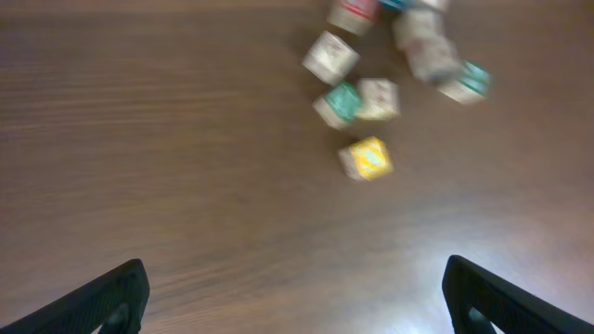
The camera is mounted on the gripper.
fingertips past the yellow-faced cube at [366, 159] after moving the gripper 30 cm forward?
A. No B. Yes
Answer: B
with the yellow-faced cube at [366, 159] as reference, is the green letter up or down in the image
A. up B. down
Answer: A
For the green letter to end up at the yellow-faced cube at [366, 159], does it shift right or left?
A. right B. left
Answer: B
